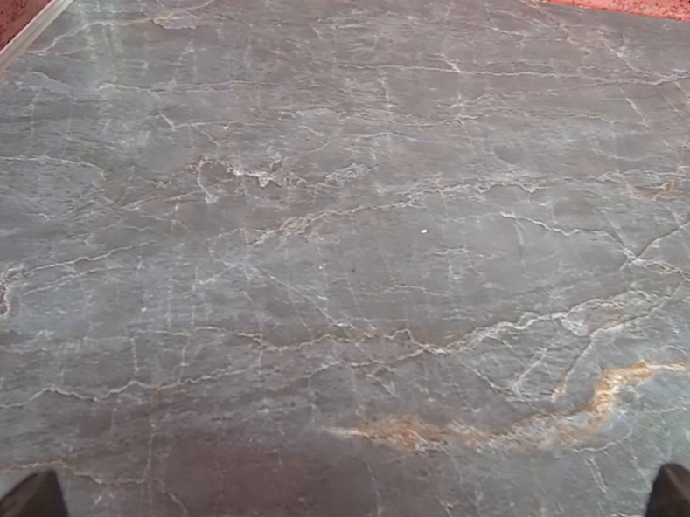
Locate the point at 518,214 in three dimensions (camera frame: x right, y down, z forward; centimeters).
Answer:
(8.0, -2.1, 27.0)

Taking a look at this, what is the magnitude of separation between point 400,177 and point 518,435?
12.0cm

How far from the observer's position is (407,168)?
0.284 m

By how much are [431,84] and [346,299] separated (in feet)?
0.478

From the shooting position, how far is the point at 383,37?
352mm

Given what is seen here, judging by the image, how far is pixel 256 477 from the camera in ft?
0.652

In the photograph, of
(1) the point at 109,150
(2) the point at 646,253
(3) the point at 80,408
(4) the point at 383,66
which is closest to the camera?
(3) the point at 80,408

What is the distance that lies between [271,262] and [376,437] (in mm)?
78

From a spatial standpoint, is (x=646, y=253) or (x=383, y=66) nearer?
(x=646, y=253)

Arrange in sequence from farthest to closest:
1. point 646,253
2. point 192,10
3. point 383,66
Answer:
point 192,10
point 383,66
point 646,253

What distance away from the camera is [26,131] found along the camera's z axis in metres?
0.286

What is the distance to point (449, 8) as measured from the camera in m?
0.378

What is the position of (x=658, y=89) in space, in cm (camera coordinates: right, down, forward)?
(18.4, -9.4, 33.2)

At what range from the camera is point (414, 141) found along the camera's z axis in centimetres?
29.6

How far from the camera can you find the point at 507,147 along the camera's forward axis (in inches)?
11.68

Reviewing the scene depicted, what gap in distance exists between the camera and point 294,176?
277 mm

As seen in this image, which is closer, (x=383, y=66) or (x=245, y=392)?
(x=245, y=392)

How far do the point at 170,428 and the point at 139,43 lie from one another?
0.222 meters

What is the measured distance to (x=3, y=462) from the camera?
198 millimetres

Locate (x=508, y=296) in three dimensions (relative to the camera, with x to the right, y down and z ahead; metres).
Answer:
(0.066, 0.013, 0.243)

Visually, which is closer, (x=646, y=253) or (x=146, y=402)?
(x=146, y=402)

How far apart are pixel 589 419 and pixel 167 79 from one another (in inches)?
9.97

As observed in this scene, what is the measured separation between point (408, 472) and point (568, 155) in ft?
0.569
